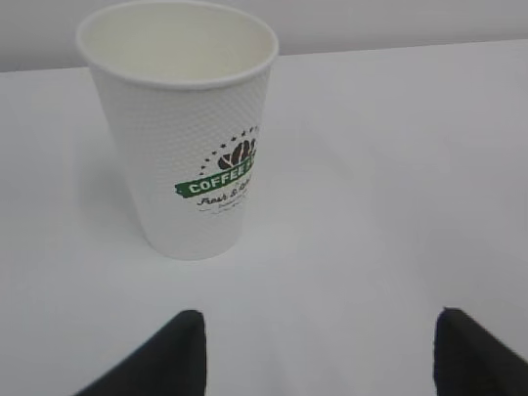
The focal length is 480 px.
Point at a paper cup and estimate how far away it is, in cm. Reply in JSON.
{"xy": [179, 67], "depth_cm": 25.6}
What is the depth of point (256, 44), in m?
0.233
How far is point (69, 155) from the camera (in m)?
0.325
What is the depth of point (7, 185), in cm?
29.6
